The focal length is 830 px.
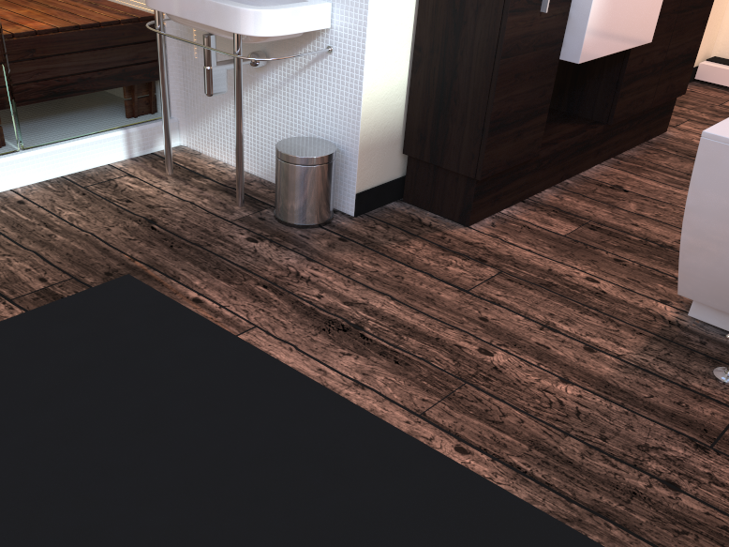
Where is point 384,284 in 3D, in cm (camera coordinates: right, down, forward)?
(7, 4, 270)

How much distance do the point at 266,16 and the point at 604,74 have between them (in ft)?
5.49

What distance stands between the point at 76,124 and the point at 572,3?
76.3 inches

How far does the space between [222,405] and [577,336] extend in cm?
183

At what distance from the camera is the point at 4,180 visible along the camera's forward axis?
3140 millimetres

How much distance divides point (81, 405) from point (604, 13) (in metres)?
2.71

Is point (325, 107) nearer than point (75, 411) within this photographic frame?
No

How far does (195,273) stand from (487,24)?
1259mm

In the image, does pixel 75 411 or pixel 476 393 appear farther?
pixel 476 393

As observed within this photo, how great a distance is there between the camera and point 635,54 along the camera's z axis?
11.8 ft

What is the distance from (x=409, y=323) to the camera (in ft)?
8.21

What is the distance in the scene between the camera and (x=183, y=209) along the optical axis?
3114 mm

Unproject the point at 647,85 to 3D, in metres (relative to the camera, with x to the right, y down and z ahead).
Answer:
(1.31, -0.86, 3.83)

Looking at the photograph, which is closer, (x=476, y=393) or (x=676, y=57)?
(x=476, y=393)

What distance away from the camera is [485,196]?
3.14m

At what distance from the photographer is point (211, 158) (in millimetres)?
3596

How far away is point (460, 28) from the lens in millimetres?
2838

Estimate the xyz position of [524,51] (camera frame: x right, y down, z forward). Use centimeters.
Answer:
(55, -76, 287)

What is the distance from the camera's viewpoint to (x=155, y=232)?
115 inches

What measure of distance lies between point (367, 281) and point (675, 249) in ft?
3.98

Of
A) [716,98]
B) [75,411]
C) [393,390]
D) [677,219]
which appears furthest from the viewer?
[716,98]

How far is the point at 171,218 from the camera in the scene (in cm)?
304

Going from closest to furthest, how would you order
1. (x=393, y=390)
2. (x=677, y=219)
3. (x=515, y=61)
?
(x=393, y=390)
(x=515, y=61)
(x=677, y=219)
